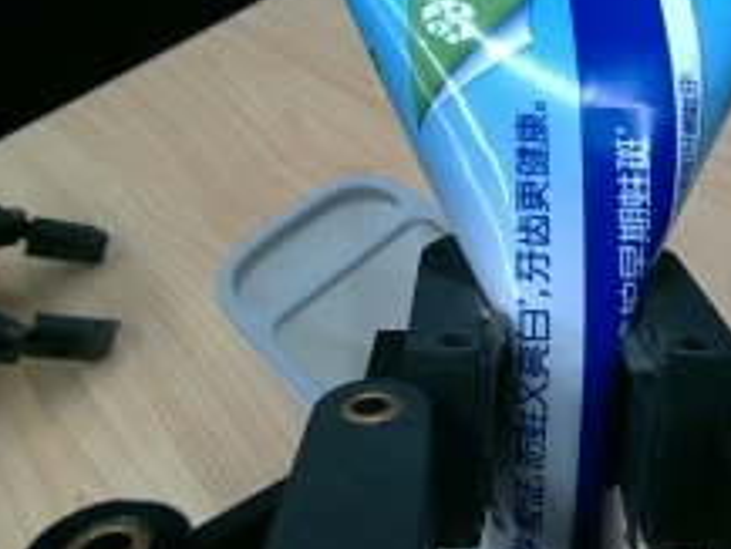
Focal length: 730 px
Q: Report the depth value at the surface at x=277, y=274. (Unit: centimeters)
A: around 27 cm
Q: Distance between the surface at x=250, y=341 and the surface at x=715, y=459 please
(Unit: centimeters)
A: around 18 cm
Q: What's the as-the-crow-flies distance from the surface at x=277, y=274 to the surface at x=213, y=85 in centimeters?
A: around 32 cm
Q: What's the depth of the surface at x=139, y=291 in this frame in centimeters?
A: around 43 cm
Q: Tell me by how much the surface at x=213, y=85 is farther from the camera than the surface at x=715, y=459. (Unit: centimeters)
A: around 47 cm
Q: Depth to the surface at x=618, y=126, please. (Unit: centimeters)
A: around 8 cm
